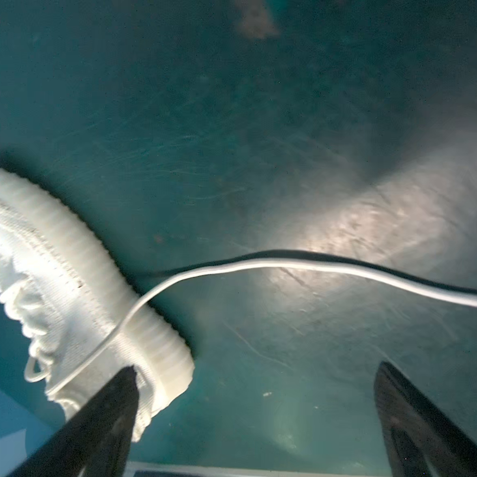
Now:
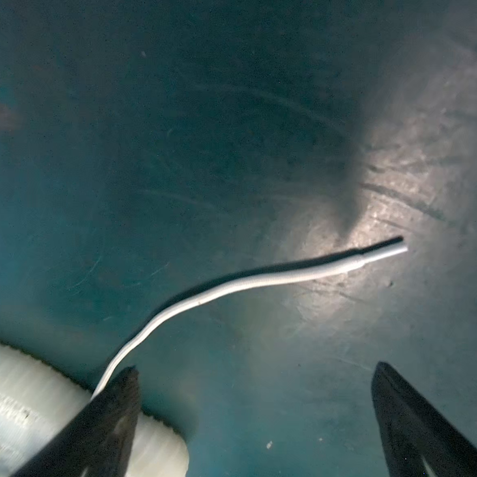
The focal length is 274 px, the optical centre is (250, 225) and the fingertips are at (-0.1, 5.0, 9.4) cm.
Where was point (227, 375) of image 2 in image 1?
[262, 324]
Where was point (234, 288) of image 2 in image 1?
[351, 271]
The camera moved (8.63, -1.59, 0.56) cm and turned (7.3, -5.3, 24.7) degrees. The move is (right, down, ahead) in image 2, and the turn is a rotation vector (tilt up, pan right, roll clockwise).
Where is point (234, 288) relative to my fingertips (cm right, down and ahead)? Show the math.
In image 1: (351, 271)
Lens distortion: small
Without the rotation = (351, 271) rotated by (-7.3, 5.3, -24.7) degrees = (401, 254)
Disparity in x = 401 - 234 = 167 px
Pixels from centre = 401 - 250 = 151 px
Depth = (focal length * move right - pixels from centre * move ahead) / disparity = (274 * 8.63 - 151 * 0.56) / 167 = (2364.62 - 84.56) / 167 = 2280.06 / 167 = 13.7 cm
Right of the camera = (x - centre x) * depth / focal length = (234 - 250) * 13.7 / 274 = -0.8 cm
Down from the camera = (y - centre y) * depth / focal length = (288 - 225) * 13.7 / 274 = 3.1 cm
From the fingertips = (right, down, depth) - fingertips = (-0.8, 3.1, 13.7) - (-0.1, 5.0, 9.4) = (-0.7, -1.9, 4.3) cm
Would closing now pinch that exact spot? no
